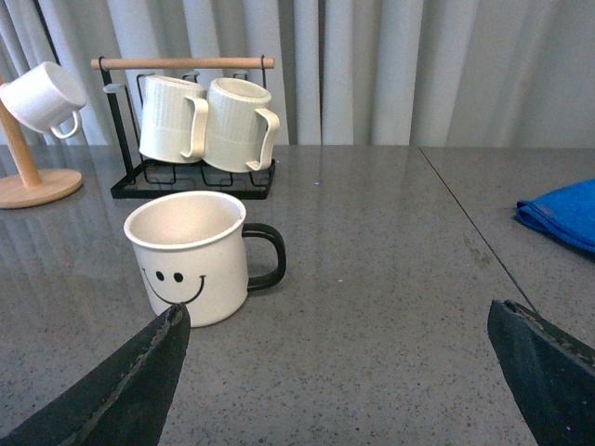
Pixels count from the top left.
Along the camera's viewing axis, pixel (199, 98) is 44.6 centimetres out.
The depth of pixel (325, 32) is 63.5 centimetres.
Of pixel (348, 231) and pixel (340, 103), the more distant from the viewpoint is pixel (340, 103).
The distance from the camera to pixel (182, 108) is 45.4 centimetres.
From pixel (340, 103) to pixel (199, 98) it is 33.2 centimetres.
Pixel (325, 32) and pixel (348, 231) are 39.3 centimetres apart.
